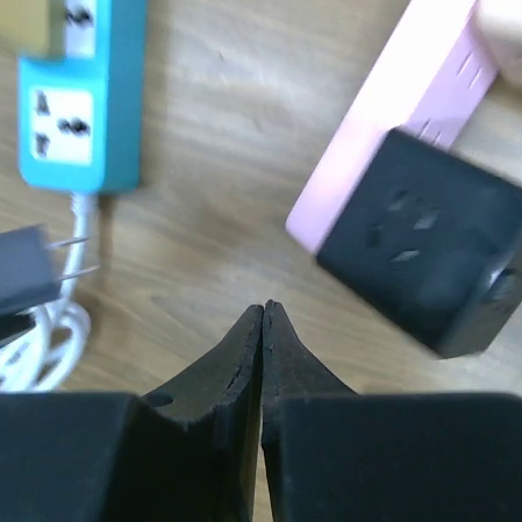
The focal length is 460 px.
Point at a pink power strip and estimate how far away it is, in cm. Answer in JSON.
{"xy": [433, 73], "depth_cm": 16.3}
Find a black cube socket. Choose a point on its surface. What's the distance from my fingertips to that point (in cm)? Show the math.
Where the fingertips would meet: at (264, 314), depth ≈ 14.9 cm
Black cube socket: at (437, 240), depth ≈ 15.5 cm
Forward = object depth - fingertip depth = 15.5 - 14.9 = 0.6 cm
Right of the fingertips ≈ 5.8 cm
Down from the fingertips ≈ -2.4 cm
Total distance = √(forward² + right² + down²) = √(0.6² + 5.8² + (-2.4)²) = 6.3 cm
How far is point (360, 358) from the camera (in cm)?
23.4
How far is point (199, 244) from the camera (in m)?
0.242
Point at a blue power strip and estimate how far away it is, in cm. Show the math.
Position in the image: (81, 99)
Edges: (19, 79), (142, 83)
Size in pixels = √((142 - 19)² + (83 - 79)²) = 123 px
True size ≈ 5.6 cm
Distance = focal length · true size / size in pixels = 460 · 5.6 / 123 = 20.9 cm
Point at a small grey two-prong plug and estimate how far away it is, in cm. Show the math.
Position in the image: (4, 273)
Edges: (6, 232), (26, 309)
Size in pixels = √((26 - 6)² + (309 - 232)²) = 80 px
True size ≈ 2.8 cm
Distance = focal length · true size / size in pixels = 460 · 2.8 / 80 = 16.1 cm
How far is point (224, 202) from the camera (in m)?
0.236
